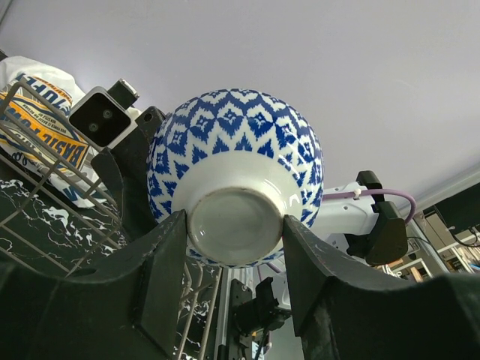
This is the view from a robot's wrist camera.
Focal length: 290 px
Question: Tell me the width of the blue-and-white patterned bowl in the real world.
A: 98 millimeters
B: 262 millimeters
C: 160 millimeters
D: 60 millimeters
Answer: A

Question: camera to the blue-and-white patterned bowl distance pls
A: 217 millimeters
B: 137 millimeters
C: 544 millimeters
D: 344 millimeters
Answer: B

